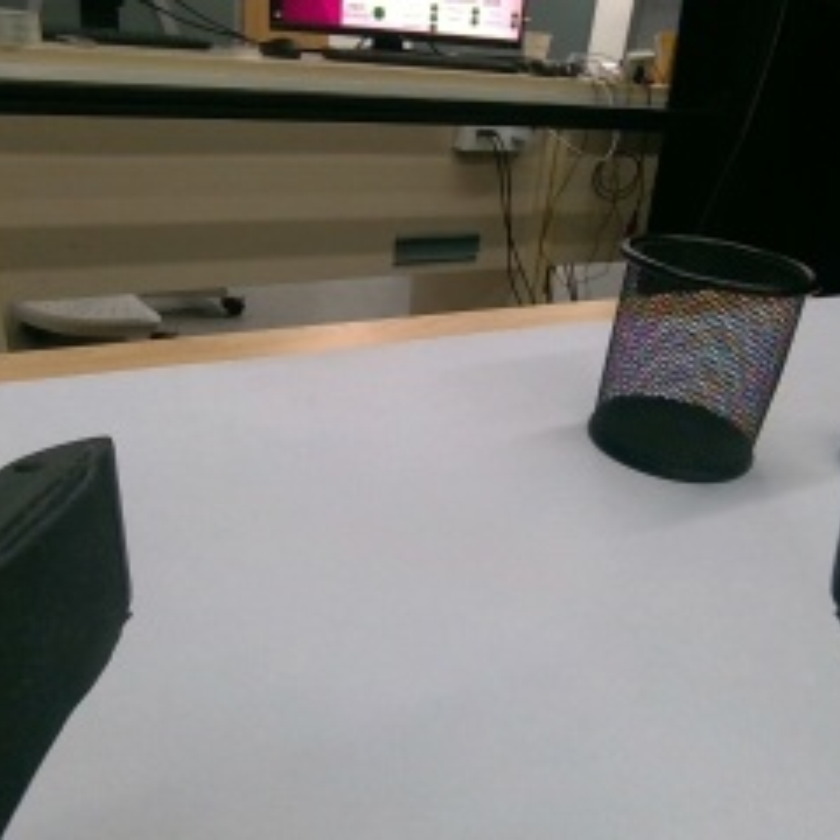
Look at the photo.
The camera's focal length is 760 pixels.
Operator: Of the right or left border of the picture, which does the cup sit nearer to?
Robot: Right
Operator: If this image were split down the middle into two tiles, which tile would lack the cup, right or left?
Robot: Left
